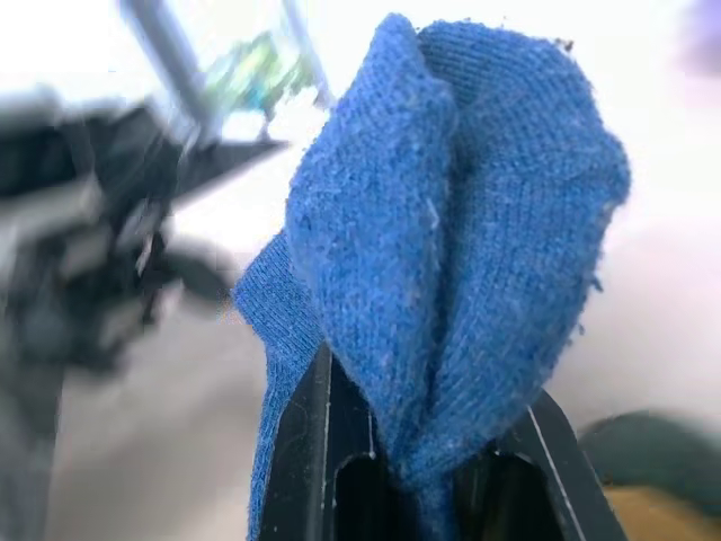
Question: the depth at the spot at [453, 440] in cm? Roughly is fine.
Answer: 6

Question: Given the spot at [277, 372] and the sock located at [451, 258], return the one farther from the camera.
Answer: spot at [277, 372]

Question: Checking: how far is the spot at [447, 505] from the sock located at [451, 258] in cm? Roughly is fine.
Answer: 3

